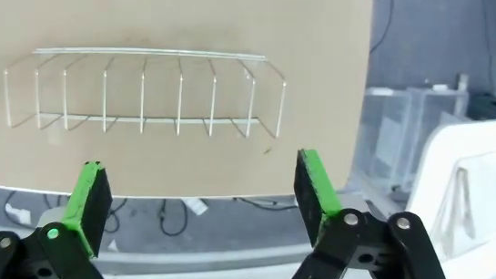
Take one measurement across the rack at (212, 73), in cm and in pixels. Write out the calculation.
Actual size ≈ 11.0 cm
Opposite edges: (142, 132), (145, 48)
Size in pixels = √((145 − 142)² + (132 − 48)²) = 84 px
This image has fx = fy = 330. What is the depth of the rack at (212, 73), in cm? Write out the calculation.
Depth = focal length × actual size / size in pixels = 330 × 11.0 / 84 = 43.2 cm
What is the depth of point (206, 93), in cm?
43.1
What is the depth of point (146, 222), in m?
1.498
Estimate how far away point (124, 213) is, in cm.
147.7
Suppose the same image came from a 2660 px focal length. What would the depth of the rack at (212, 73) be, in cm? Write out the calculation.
Depth = focal length × actual size / size in pixels = 2660 × 11.0 / 84 = 348.3 cm
